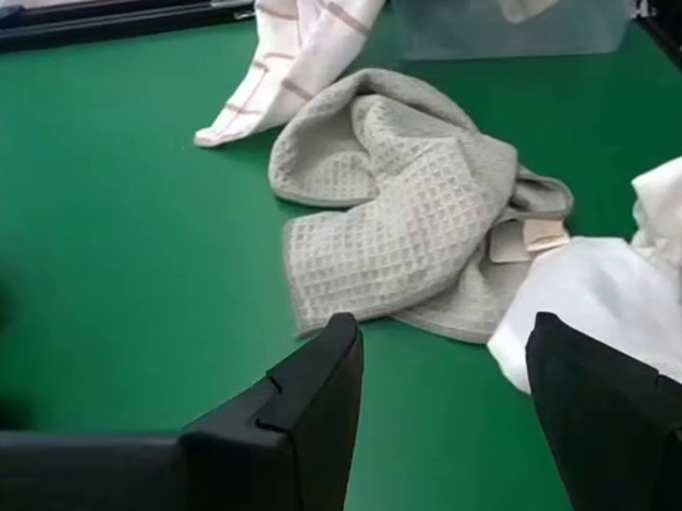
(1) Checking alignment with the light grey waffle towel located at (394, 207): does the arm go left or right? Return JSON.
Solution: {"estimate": "left"}
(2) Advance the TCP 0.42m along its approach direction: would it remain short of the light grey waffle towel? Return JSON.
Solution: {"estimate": false}
